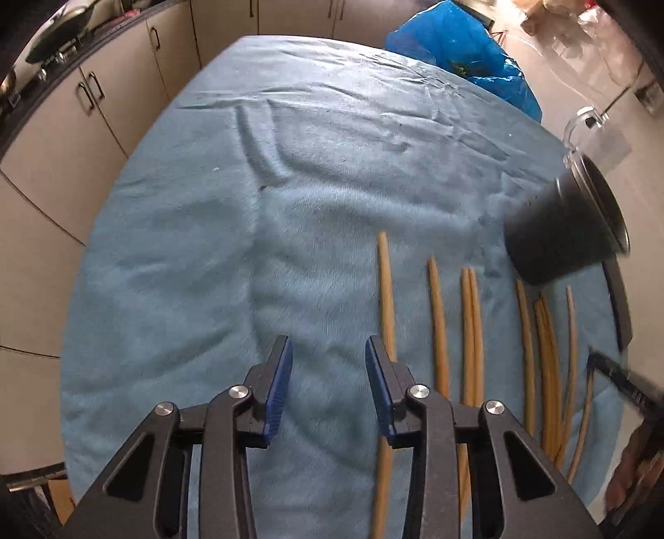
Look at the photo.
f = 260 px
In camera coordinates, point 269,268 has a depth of 14.5 cm.
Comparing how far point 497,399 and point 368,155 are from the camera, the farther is point 368,155.
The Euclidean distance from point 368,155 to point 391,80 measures 16.2 cm.
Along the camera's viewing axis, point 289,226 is 15.6 cm out.
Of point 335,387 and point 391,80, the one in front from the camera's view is point 335,387.
